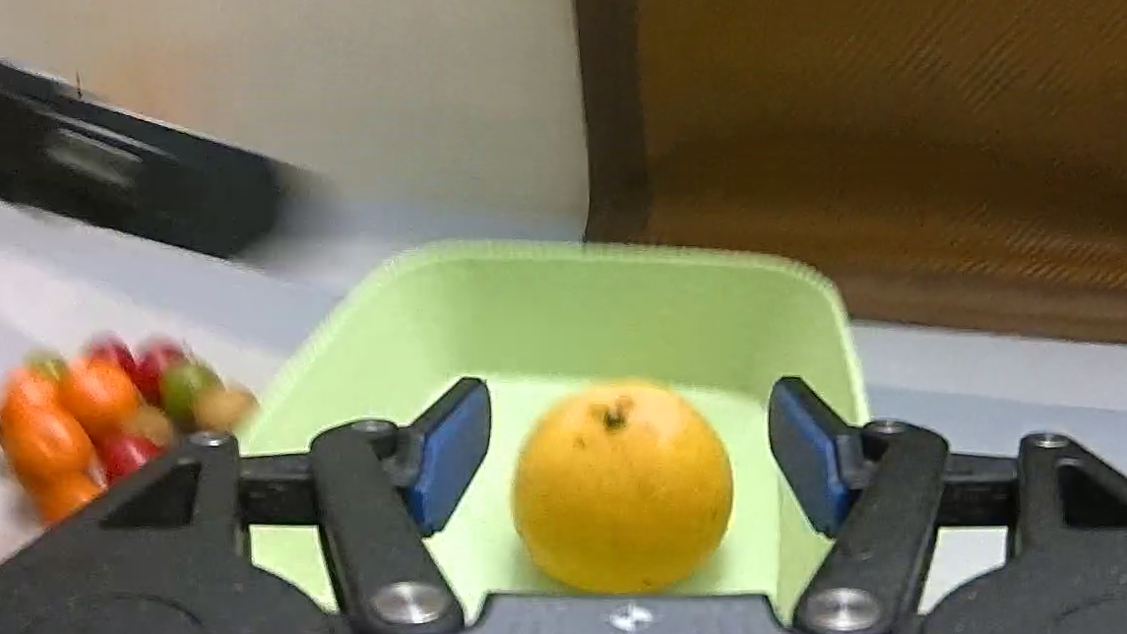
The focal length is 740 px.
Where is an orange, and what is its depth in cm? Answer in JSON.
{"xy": [623, 491], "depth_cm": 13.4}
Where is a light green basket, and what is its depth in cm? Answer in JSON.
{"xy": [541, 323], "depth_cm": 25.2}
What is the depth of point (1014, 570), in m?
0.056
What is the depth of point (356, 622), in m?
0.052
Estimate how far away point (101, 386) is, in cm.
20.4
